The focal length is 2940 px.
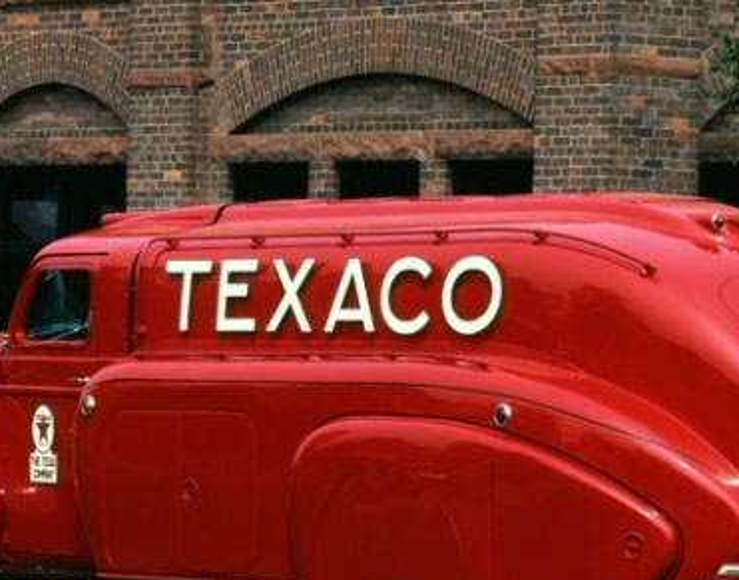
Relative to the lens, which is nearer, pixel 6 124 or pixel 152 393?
pixel 152 393

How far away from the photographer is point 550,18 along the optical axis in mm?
22539

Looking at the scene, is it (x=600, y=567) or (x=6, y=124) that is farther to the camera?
(x=6, y=124)

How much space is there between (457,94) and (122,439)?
9.08m

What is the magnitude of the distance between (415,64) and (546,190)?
1.92m

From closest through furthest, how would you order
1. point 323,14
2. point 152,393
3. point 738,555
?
point 738,555
point 152,393
point 323,14

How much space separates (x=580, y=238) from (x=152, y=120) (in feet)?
41.1

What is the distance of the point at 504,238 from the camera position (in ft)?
44.3

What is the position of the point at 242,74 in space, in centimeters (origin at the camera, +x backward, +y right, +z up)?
(-2491, -108, 182)

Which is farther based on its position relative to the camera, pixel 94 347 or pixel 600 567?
pixel 94 347

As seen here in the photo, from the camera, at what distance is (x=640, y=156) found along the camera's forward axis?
22.2m

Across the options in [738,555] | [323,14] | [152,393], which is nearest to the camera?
[738,555]

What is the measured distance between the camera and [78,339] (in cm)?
1548

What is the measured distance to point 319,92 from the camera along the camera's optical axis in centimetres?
2446

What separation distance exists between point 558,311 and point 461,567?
1.22 meters

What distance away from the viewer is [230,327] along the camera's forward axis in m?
14.6

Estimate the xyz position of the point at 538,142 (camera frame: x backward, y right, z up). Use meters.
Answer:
(-22.54, 1.30, 1.13)

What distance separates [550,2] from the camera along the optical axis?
22.6 metres

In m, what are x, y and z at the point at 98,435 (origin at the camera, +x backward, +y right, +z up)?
(-15.03, -1.38, -0.74)

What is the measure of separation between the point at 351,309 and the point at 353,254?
0.28 m

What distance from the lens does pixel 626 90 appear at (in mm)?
22169

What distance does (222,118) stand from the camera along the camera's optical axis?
82.2 feet

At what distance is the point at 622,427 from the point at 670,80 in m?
9.89
